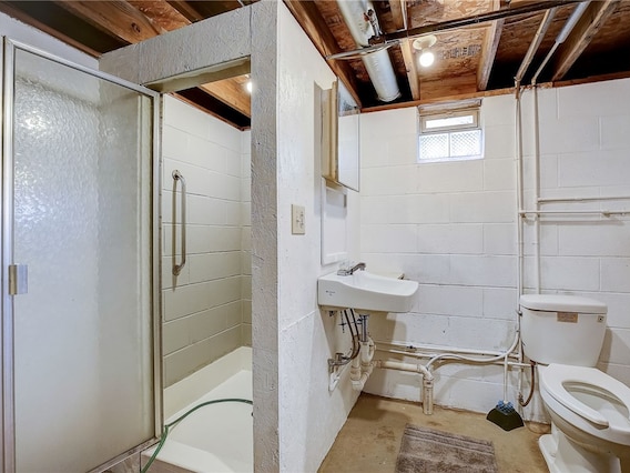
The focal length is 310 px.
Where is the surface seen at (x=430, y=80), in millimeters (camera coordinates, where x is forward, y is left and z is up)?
(2282, -842, 1132)

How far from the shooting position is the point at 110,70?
167 cm

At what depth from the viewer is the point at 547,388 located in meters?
1.53

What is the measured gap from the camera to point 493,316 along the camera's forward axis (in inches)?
82.5

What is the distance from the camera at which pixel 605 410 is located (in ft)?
5.06

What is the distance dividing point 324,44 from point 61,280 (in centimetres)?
169

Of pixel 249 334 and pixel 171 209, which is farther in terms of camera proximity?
pixel 249 334

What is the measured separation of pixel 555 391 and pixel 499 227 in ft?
3.29

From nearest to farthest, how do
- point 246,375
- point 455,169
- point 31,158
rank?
point 31,158
point 455,169
point 246,375

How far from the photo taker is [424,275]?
7.35 feet

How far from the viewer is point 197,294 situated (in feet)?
7.69

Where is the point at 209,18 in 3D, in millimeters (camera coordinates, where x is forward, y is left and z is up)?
(1446, 486, 1000)

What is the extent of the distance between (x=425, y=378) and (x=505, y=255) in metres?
0.97

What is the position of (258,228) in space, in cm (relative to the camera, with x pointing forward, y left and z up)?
(129, 23, 3)

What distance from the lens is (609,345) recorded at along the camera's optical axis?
1.88m

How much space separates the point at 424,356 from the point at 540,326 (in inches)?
29.3

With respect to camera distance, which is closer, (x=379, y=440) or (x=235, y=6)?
(x=235, y=6)

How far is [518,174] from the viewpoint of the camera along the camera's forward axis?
6.67 feet

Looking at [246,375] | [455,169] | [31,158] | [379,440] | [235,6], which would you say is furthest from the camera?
[246,375]

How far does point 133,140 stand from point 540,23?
211cm

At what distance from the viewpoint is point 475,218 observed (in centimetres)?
214

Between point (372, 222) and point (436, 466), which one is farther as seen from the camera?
point (372, 222)

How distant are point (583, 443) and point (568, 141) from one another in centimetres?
165
